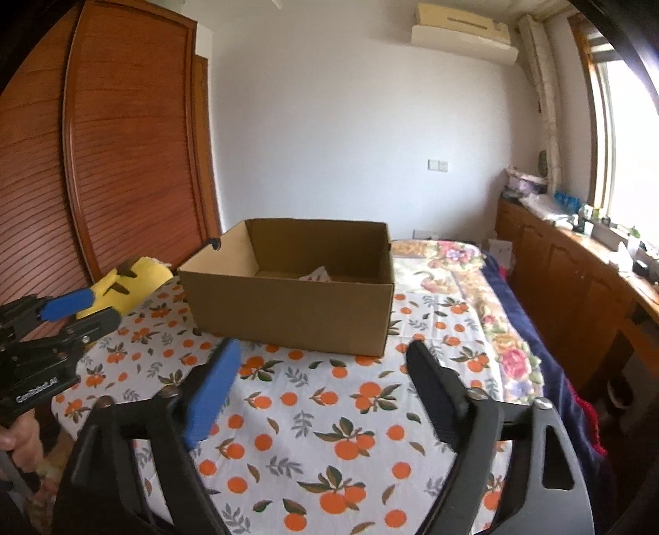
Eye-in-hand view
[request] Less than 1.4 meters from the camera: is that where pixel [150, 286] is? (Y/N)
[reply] Y
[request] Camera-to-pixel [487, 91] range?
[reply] About 1.34 meters
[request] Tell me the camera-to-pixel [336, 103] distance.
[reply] About 1.68 meters
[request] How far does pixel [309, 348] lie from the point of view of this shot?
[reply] About 0.36 meters
